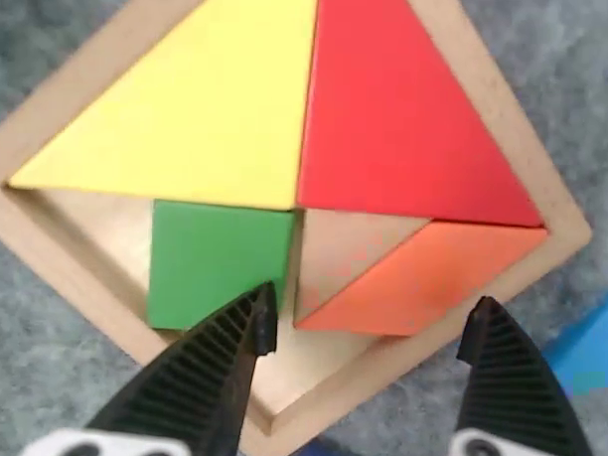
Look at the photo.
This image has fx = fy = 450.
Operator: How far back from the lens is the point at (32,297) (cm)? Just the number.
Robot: 12.8
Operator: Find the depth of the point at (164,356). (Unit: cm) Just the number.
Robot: 9.2
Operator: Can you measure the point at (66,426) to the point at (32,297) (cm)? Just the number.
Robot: 4.5
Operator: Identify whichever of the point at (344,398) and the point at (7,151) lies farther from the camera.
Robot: point at (344,398)
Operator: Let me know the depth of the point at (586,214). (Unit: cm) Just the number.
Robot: 13.9
